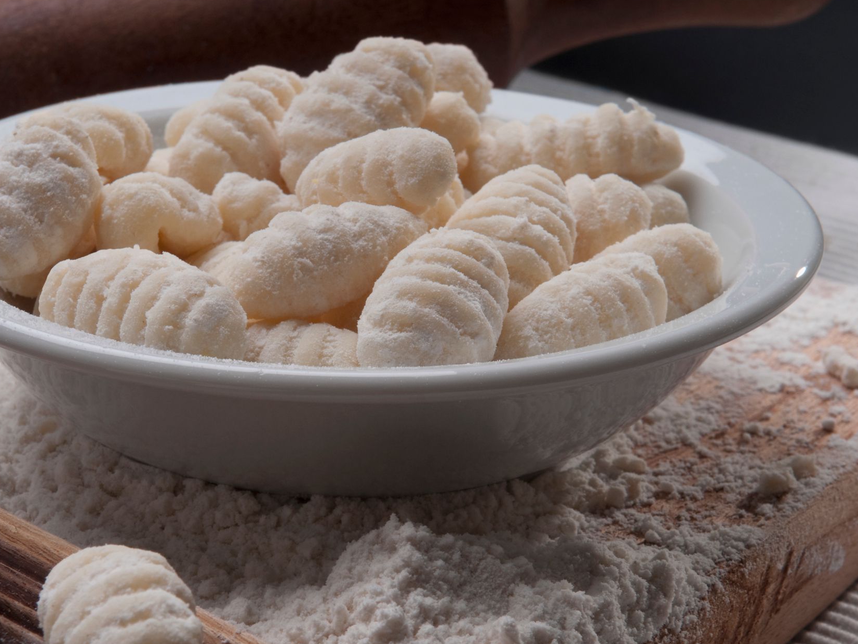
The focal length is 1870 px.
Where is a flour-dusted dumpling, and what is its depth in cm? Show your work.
Position in the image: (578, 147)
Edge pixels: (469, 155), (679, 142)
Size in the image = sqrt((679 - 469)^2 + (155 - 142)^2) = 210 px
Physical size: about 4.2 cm
Distance = focal length * physical size / size in the image = 1870 * 4.2 / 210 = 37.4 cm
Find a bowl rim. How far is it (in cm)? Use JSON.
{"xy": [426, 381], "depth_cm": 29.1}
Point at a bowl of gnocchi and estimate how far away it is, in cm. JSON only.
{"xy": [348, 265], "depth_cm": 31.9}
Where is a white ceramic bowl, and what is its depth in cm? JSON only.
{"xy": [354, 402], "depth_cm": 29.6}
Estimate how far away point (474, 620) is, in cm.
30.4
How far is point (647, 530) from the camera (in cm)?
33.5
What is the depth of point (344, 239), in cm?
31.9
